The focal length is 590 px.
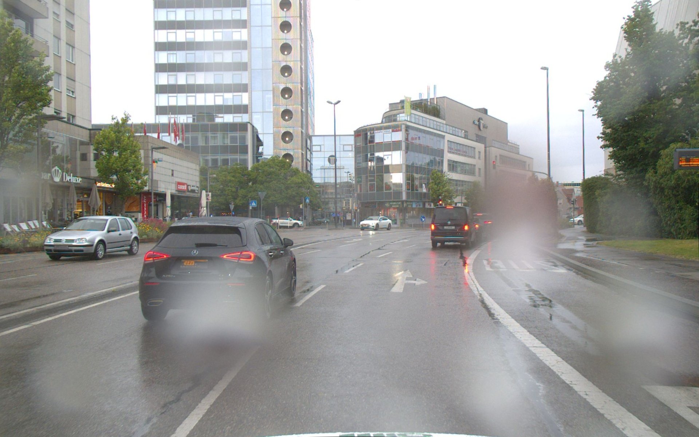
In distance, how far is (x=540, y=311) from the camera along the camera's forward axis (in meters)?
8.95

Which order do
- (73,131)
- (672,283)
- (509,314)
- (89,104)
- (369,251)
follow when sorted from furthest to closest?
(89,104), (73,131), (369,251), (672,283), (509,314)

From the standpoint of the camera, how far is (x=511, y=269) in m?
15.6

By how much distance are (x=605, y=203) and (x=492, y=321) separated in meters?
34.4

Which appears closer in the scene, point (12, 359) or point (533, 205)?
point (12, 359)

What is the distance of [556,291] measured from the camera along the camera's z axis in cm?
1123

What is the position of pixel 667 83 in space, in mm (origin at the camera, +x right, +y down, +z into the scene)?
(17695, -7122, 33329)

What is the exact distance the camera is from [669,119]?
3033 cm

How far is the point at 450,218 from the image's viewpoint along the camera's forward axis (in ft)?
91.0

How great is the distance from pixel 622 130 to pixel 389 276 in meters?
23.8

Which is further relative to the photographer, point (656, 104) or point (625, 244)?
point (656, 104)

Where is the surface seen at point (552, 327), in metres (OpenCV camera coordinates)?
(2.62, 1.43, 7.81)

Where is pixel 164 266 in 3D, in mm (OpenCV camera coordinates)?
(-2392, 608, 7363)

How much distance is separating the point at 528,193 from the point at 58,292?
28594mm

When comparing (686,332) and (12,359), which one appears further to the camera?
(686,332)

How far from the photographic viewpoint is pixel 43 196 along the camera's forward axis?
40.8 metres

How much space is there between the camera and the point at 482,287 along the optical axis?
11.8 metres

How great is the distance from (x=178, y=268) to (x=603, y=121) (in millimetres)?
32327

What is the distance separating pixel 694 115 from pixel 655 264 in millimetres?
16793

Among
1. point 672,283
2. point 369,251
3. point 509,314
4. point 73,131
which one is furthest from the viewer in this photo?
point 73,131

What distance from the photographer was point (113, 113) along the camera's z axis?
45031 mm

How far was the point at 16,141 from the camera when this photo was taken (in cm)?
3154

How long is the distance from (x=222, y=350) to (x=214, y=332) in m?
0.23
